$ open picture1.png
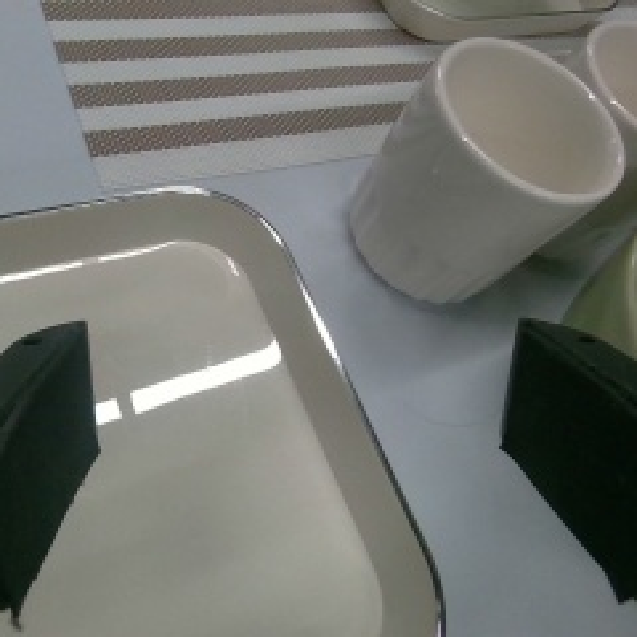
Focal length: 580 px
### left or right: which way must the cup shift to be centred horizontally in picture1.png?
Left

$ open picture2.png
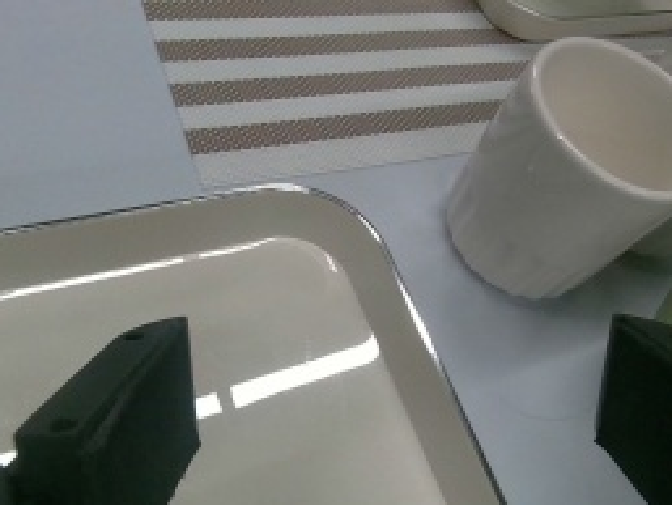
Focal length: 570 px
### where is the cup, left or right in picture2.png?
Right

